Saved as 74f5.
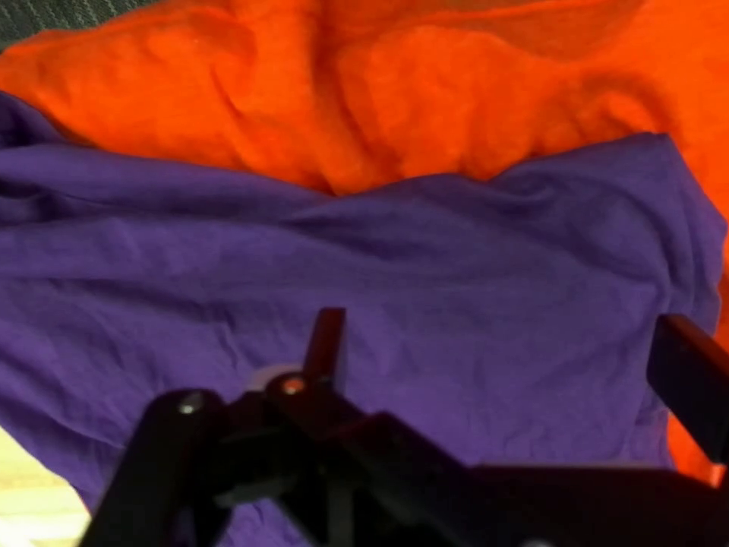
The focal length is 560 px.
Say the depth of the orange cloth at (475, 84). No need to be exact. 209 millimeters.
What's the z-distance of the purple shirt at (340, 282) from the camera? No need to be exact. The purple shirt at (340, 282) sits about 241 millimeters away.
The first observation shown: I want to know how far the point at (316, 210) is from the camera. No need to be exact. It's about 233 millimeters away.
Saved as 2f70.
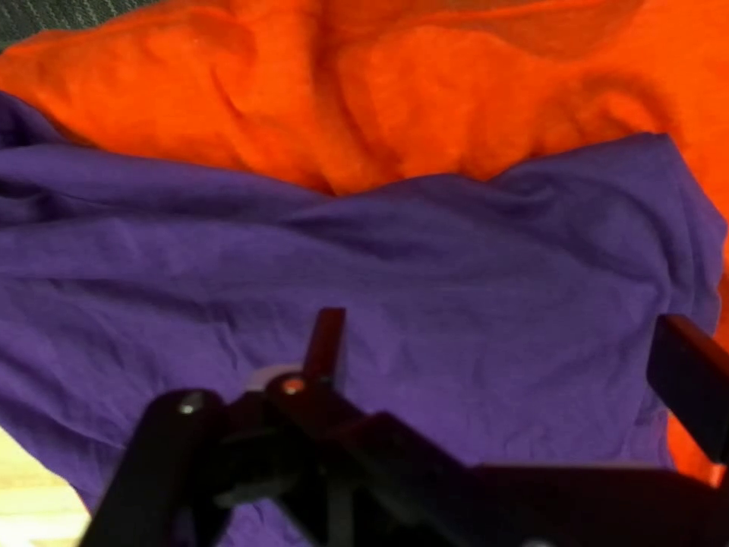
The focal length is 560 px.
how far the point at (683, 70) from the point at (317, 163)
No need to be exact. Estimated: 142 millimeters.
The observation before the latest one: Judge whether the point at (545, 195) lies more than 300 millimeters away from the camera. No
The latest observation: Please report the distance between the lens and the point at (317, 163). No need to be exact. It's about 232 millimeters away.
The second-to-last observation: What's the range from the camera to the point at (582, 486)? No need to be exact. About 89 millimeters.
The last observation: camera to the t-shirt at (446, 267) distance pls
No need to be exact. Depth: 233 millimeters.
